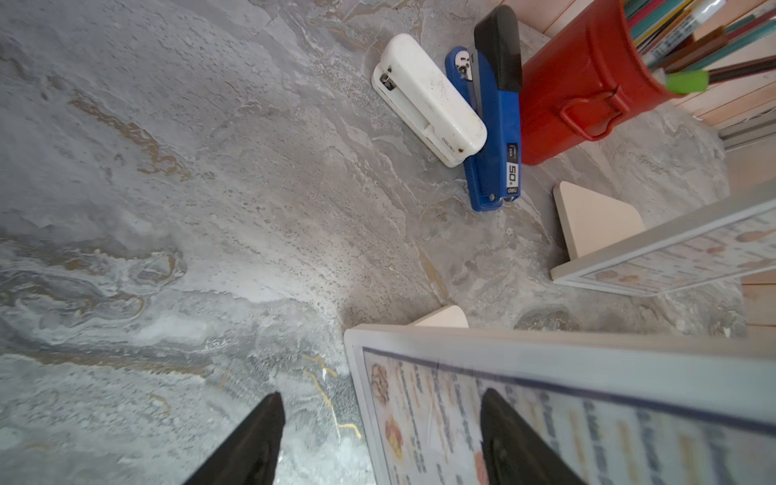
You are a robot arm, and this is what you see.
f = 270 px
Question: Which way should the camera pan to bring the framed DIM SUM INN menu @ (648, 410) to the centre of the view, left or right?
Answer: right

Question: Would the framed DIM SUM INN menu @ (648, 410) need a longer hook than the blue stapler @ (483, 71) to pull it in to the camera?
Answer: no

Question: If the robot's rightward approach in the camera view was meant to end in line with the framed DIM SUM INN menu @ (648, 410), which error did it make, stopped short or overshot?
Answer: stopped short

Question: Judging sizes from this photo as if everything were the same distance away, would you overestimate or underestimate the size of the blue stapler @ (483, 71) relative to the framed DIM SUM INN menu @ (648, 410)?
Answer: underestimate

